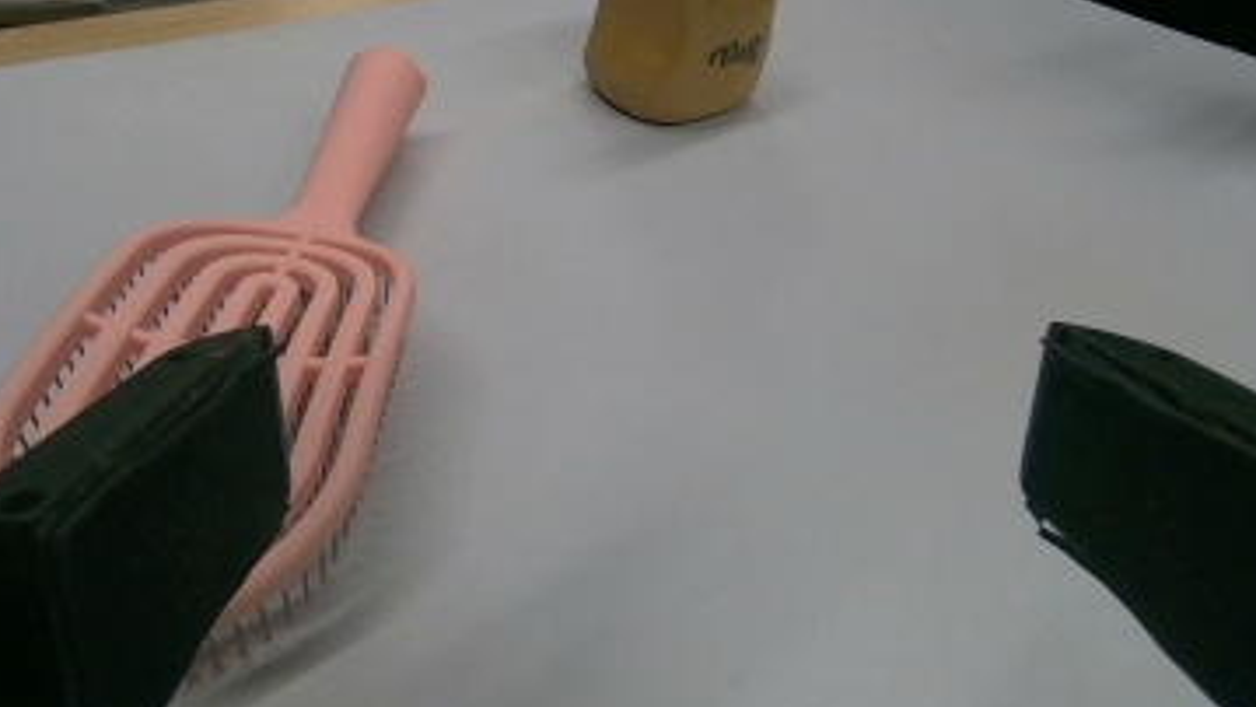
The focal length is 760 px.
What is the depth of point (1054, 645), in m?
0.169
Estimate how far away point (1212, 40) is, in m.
0.577
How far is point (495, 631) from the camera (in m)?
0.159
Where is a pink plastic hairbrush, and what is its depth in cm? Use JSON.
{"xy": [204, 278], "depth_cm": 18.5}
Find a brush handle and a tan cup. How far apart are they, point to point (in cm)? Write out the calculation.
Brush handle: at (379, 92), depth: about 26.7 cm
Tan cup: at (683, 15), depth: about 30.8 cm
Offset across the image: about 12.1 cm
Depth offset = 30.8 - 26.7 = 4.1 cm
Straight-line distance = sqrt(offset across the image^2 + depth offset^2) = sqrt(12.1^2 + 4.1^2) = 12.8 cm
